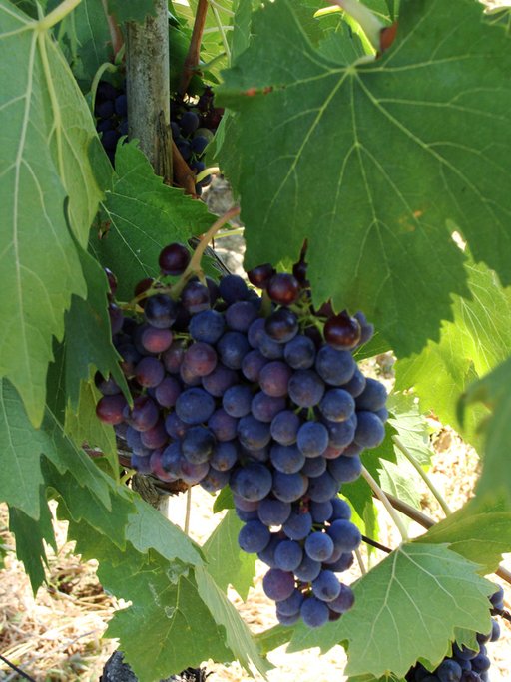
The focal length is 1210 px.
How far away does point (135, 180) sit from the point where this was shot in cm? Number only.
55.7

Tell me the distance from the camera to the green grape leaf seen at (406, 612). Use cm. Number only.
57.6

Is the separation between the single round grape seen at (252, 482) and the camera under 33 cm? (yes/no)
No

how far between the green grape leaf seen at (406, 612) and the single round grape seen at (252, 482)
Use cm. Number only.
17.4

Can you tell how far the grape stem seen at (201, 250) is from the camera in cm? Number only.
45.6

Tell me how far into the scene point (474, 152) sits, measured from the camera. Use cm. Number only.
42.0

What's the depth to point (504, 141) in cm? Number only.
41.7

